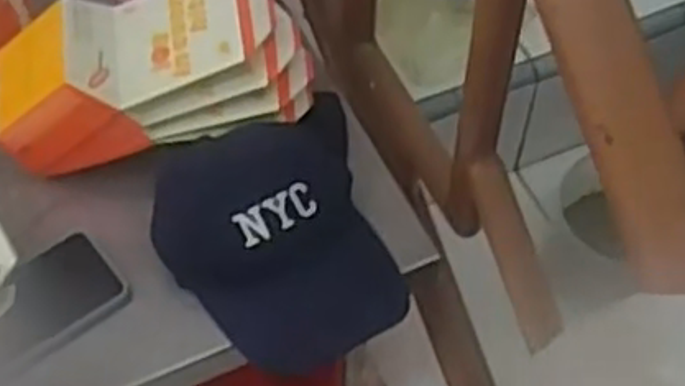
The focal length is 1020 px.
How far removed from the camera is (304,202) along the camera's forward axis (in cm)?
75.1

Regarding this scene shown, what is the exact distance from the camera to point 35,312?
0.783 m

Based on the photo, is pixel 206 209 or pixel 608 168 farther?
pixel 206 209

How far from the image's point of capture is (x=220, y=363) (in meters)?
0.768

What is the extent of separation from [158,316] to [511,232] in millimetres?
281

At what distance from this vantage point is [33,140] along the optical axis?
2.600 feet

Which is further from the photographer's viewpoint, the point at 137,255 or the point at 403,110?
the point at 403,110

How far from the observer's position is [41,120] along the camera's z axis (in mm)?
777

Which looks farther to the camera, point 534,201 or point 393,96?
point 534,201

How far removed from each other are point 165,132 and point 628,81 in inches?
15.03

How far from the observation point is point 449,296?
40.09 inches

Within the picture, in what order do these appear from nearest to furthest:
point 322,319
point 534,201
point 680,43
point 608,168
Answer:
point 608,168
point 322,319
point 680,43
point 534,201

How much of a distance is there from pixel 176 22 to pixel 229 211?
165 mm

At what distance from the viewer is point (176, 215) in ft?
2.530

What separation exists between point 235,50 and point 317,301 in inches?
7.79

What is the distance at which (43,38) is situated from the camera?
800 mm

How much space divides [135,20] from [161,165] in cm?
13.7

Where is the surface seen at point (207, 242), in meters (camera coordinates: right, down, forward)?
(-0.101, 0.037, 0.756)

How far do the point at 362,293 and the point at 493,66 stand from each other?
0.189 meters

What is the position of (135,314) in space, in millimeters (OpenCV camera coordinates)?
(-163, 95, 791)

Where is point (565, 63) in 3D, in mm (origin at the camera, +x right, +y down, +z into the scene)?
(120, -70, 565)

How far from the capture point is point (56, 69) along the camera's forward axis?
30.55 inches

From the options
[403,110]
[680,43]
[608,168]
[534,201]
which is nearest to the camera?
[608,168]
